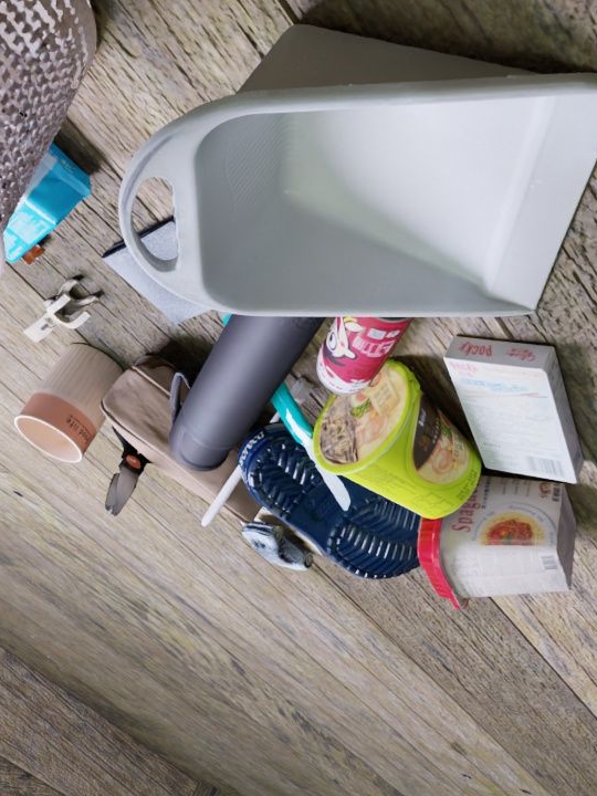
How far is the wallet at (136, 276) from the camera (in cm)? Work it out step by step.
Edges: (142, 231), (181, 323)
Real size ≈ 8.9 cm
Size in the image = sqrt((181 - 142)^2 + (323 - 231)^2) = 100 px
Focal length ≈ 1010 px
Depth = focal length * real size / size in the image = 1010 * 8.9 / 100 = 89.9 cm
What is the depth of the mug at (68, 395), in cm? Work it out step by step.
Edges: (106, 353), (41, 452)
Real size ≈ 13.1 cm
Size in the image = sqrt((106 - 41)^2 + (452 - 353)^2) = 118 px
Depth = focal length * real size / size in the image = 1010 * 13.1 / 118 = 112.1 cm
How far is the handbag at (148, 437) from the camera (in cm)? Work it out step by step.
Edges: (134, 363), (249, 521)
Real size ≈ 20.3 cm
Size in the image = sqrt((249 - 134)^2 + (521 - 363)^2) = 195 px
Depth = focal length * real size / size in the image = 1010 * 20.3 / 195 = 105.1 cm
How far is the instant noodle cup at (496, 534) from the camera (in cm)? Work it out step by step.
Edges: (417, 542), (574, 542)
Real size ≈ 14.6 cm
Size in the image = 574 - 417 = 157 px
Depth = focal length * real size / size in the image = 1010 * 14.6 / 157 = 93.9 cm
